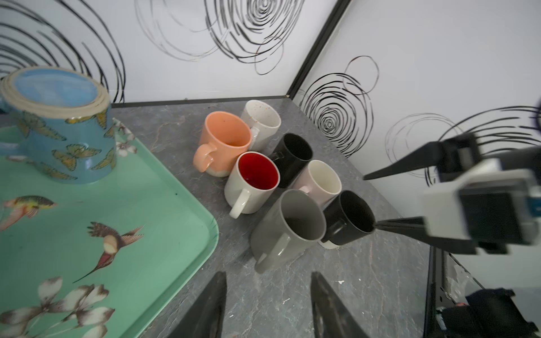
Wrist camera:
### is the green tray near [49, 248] right of the gripper?
Nope

### Against the pink mug near [226, 135], is the green tray near [49, 248] farther from or nearer to the camera? Reply farther or closer.
Closer

### For the light blue mug near [57, 103] to reach the grey mug near [299, 217], which depth direction relative to the camera is needed: farther or closer?
Farther

### Toward which side of the frame must the light blue mug near [57, 103] be moved to get to the pink mug near [226, 135]? Say left or right.
Right

